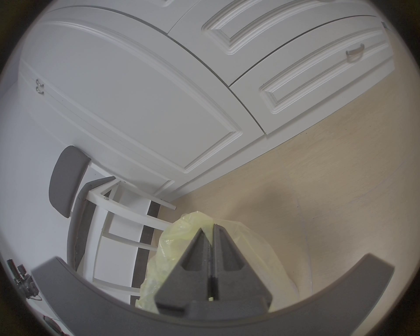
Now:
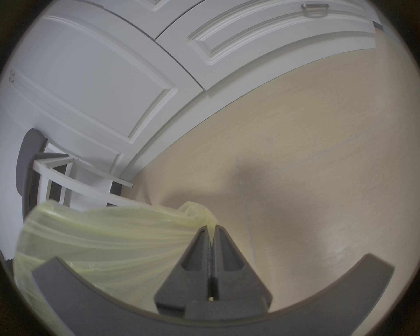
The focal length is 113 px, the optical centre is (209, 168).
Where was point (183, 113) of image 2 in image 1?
[242, 151]
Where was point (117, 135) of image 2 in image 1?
[173, 165]
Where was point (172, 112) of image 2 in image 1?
[233, 151]
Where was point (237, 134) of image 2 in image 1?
[295, 177]
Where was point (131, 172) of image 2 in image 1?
[175, 194]
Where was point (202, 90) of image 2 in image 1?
[263, 134]
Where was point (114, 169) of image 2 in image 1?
[160, 192]
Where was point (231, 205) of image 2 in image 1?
[295, 238]
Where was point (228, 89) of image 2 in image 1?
[284, 132]
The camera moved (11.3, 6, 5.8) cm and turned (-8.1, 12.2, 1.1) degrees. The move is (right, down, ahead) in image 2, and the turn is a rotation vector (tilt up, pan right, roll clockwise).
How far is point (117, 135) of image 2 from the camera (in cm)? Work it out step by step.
In image 1: (173, 165)
Lens distortion: too large to triangulate
Estimated depth ≈ 36.0 cm
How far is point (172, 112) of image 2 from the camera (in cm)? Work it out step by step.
In image 1: (233, 151)
Lens distortion: too large to triangulate
Estimated depth ≈ 32.4 cm
